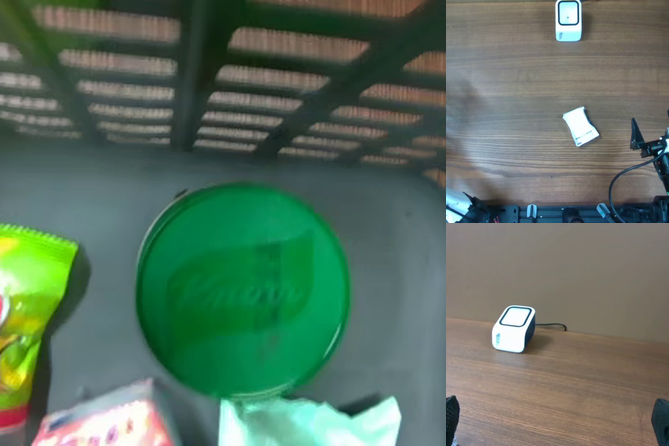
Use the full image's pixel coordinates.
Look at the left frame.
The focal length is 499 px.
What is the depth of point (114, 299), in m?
0.23
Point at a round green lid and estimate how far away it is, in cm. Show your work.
Location: (241, 288)
Edges: (135, 291), (350, 291)
Size in pixels = 350 − 135 = 215 px
Real size ≈ 6.4 cm
Depth = focal length × real size ÷ size in pixels = 499 × 6.4 ÷ 215 = 14.9 cm
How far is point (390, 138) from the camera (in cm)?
17.0
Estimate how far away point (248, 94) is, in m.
0.13
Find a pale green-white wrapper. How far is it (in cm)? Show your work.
Location: (316, 421)
Edges: (220, 420), (400, 420)
Size in pixels = 400 − 220 = 180 px
Real size ≈ 8.2 cm
Depth = focal length × real size ÷ size in pixels = 499 × 8.2 ÷ 180 = 22.7 cm
